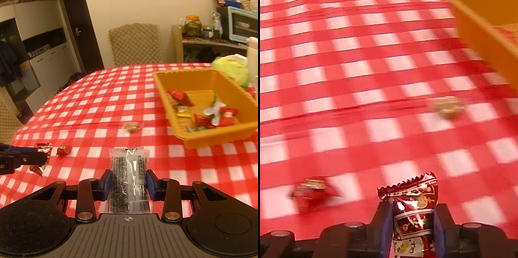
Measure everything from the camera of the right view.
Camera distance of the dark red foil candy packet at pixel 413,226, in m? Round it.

0.14 metres, roughly.

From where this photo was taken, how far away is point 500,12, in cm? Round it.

49 centimetres from the camera.

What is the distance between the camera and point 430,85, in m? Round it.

I'd say 0.39 metres.

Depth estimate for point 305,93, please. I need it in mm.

Around 362 millimetres.

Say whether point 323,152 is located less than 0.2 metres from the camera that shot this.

No.

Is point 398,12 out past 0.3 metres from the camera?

Yes.

